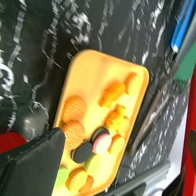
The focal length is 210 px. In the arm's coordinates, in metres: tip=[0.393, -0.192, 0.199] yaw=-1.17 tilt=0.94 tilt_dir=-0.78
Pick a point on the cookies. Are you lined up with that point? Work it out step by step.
Cookies: pixel (83, 153)
Where the gripper would land if lowered straight down: (4, 64)
Gap right in the image: about 0.083 m
Gap up in the image: about -0.197 m
Image right, in the arm's axes = (cos(yaw), sin(yaw)) = (cos(-1.17), sin(-1.17)) = (0.390, -0.921)
Image up, in the arm's axes = (-sin(yaw), cos(yaw)) = (0.921, 0.390)
Move = gap right * image right + gap up * image up = 0.083 * (0.390, -0.921) + (-0.197) * (0.921, 0.390) = (-0.149, -0.153) m
Goal = tip + move = (0.393, -0.192) + (-0.149, -0.153) = (0.244, -0.345) m
Length of the move = sqrt((-0.149)^2 + (-0.153)^2) = 0.214 m
Lined up (within 0.02 m)? 0.214 >= 0.02, so no
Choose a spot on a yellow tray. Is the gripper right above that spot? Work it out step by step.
Yellow tray: pixel (89, 65)
Where the gripper would land if lowered straight down: (4, 64)
Gap right in the image: about 0.122 m
Gap up in the image: about -0.037 m
Image right, in the arm's axes = (cos(yaw), sin(yaw)) = (cos(-1.17), sin(-1.17)) = (0.390, -0.921)
Image up, in the arm's axes = (-sin(yaw), cos(yaw)) = (0.921, 0.390)
Move = gap right * image right + gap up * image up = 0.122 * (0.390, -0.921) + (-0.037) * (0.921, 0.390) = (0.014, -0.127) m
Goal = tip + move = (0.393, -0.192) + (0.014, -0.127) = (0.407, -0.319) m
Length of the move = sqrt(0.014^2 + (-0.127)^2) = 0.128 m
Lined up (within 0.02 m)? 0.128 >= 0.02, so no
